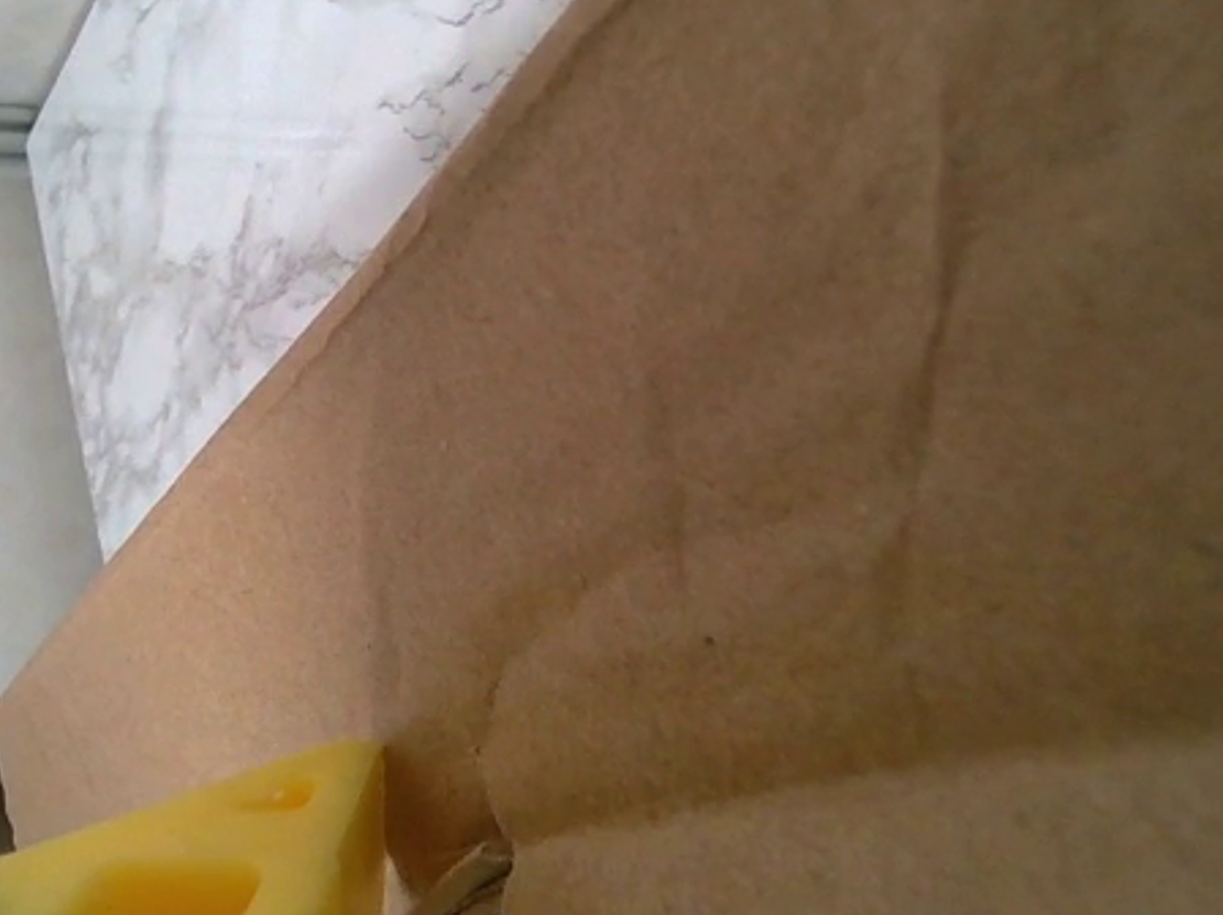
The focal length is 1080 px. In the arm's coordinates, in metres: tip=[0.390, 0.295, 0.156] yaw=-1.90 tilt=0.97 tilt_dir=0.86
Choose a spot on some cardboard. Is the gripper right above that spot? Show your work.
Cardboard: pixel (807, 499)
Going straight down, the gripper lands at: (502, 798)
Gap right in the image: about 0.034 m
Gap up in the image: about 0.033 m
Image right, in the arm's axes = (cos(yaw), sin(yaw)) = (cos(-1.90), sin(-1.90)) = (-0.323, -0.946)
Image up, in the arm's axes = (-sin(yaw), cos(yaw)) = (0.946, -0.323)
Move = gap right * image right + gap up * image up = 0.034 * (-0.323, -0.946) + 0.033 * (0.946, -0.323) = (0.020, -0.043) m
Goal = tip + move = (0.390, 0.295) + (0.020, -0.043) = (0.410, 0.252) m
Distance to move = sqrt(0.020^2 + (-0.043)^2) = 0.047 m
Lined up (within 0.02 m)? 0.047 >= 0.02, so no
